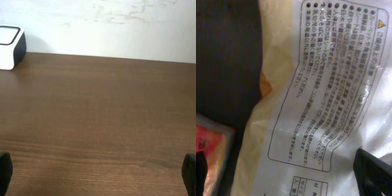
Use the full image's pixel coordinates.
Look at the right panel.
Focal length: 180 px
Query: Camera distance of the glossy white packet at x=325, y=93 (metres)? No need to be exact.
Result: Roughly 0.09 m.
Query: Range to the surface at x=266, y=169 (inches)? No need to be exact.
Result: Roughly 4 in.
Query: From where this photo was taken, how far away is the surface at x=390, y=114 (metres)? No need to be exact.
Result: Roughly 0.10 m.
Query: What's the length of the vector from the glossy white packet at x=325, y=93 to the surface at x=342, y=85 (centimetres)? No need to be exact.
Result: Roughly 1 cm.
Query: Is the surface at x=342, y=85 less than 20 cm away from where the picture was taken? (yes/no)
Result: Yes.
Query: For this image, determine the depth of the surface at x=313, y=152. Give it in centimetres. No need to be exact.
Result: Roughly 9 cm.
